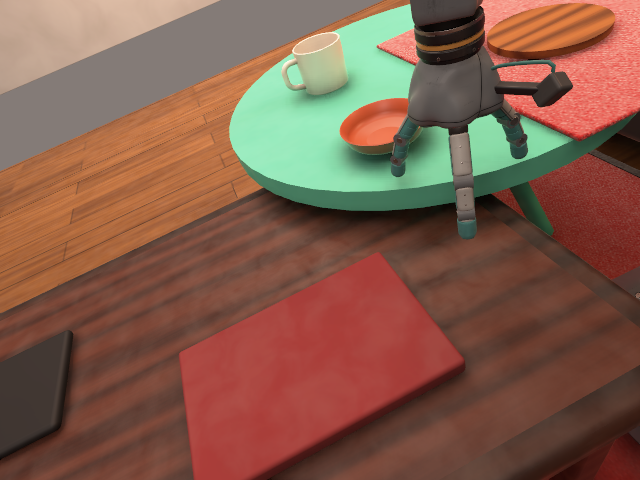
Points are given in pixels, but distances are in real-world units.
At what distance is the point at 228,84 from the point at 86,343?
211.2 centimetres

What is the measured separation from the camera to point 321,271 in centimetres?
54.8

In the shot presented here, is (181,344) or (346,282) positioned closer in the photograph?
(346,282)

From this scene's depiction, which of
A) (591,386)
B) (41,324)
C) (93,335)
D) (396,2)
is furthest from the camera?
(396,2)

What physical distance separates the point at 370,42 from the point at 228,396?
82.7 centimetres

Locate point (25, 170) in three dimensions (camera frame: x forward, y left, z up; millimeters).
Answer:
(2341, 1706, 403)

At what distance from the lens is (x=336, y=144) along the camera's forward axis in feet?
2.145

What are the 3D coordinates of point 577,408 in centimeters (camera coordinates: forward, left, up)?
(34.8, -22.2, -14.5)

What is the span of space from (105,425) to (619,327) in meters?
0.560

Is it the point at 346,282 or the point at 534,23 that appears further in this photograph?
the point at 534,23

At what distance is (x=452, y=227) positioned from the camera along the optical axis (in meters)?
0.537

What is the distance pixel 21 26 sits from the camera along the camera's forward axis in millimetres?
3877

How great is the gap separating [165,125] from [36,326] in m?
1.792

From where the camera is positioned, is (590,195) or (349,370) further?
(590,195)

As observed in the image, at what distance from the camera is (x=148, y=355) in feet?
1.739

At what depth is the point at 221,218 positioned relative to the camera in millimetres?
706

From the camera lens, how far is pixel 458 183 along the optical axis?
1.276 ft

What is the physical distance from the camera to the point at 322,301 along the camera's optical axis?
0.482 meters

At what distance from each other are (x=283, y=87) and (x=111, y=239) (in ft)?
3.336

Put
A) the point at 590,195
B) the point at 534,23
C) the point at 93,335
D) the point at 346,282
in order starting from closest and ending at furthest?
1. the point at 346,282
2. the point at 93,335
3. the point at 534,23
4. the point at 590,195

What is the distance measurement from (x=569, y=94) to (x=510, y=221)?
0.207 metres

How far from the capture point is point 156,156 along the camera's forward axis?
195.5cm

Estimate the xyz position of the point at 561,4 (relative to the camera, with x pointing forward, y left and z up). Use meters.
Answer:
(0.732, -0.438, 0.427)
